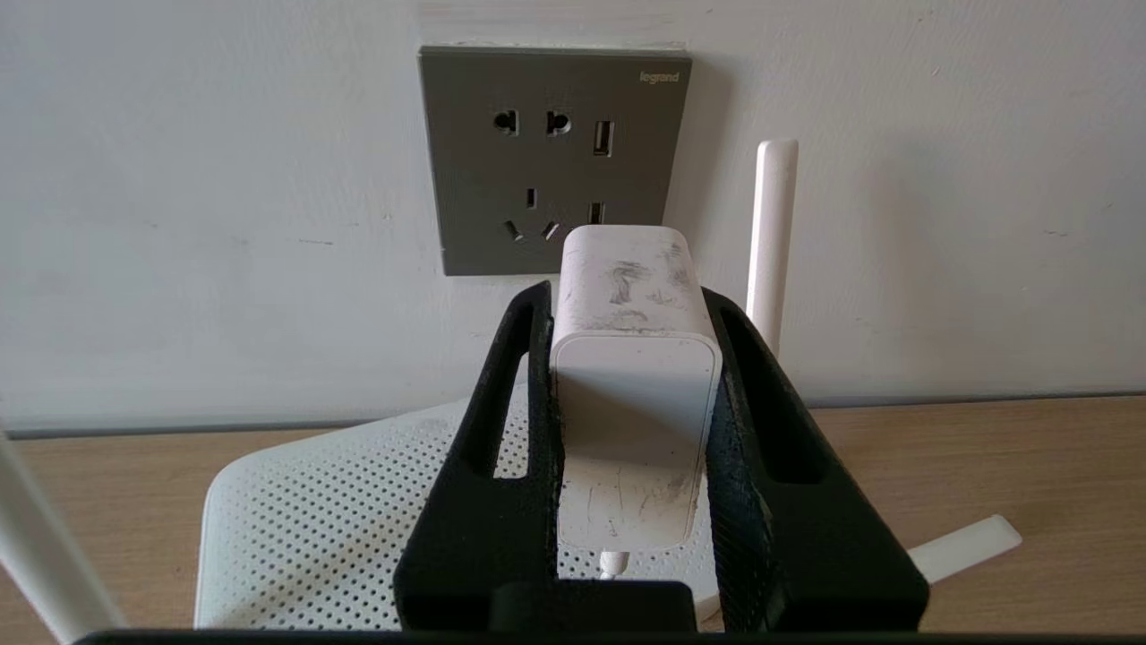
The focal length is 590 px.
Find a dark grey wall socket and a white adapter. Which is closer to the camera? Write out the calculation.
Dark grey wall socket: at (552, 156), depth ≈ 20.9 cm
White adapter: at (635, 375), depth ≈ 9.7 cm
Compare the depths: 9.7 < 20.9
Answer: white adapter
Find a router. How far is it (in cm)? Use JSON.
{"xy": [313, 528], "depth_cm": 24.8}
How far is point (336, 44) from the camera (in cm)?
18.7
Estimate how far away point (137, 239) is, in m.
0.230
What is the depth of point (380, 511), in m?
0.261
